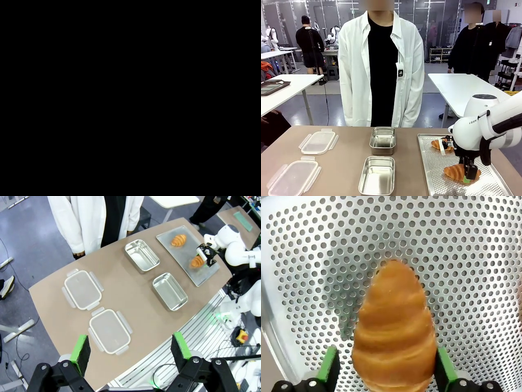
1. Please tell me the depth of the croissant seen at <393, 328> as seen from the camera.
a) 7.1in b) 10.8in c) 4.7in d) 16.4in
c)
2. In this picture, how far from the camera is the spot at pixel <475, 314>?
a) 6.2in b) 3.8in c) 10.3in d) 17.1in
a)
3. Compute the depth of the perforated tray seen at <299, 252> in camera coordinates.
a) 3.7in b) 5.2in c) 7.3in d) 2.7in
b)
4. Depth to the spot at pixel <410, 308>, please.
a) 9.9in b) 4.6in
b)
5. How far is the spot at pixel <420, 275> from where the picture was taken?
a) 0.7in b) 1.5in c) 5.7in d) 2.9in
c)
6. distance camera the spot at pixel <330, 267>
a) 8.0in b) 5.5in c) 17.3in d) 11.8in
b)
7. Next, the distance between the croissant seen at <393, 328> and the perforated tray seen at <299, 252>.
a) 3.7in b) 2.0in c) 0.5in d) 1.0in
a)
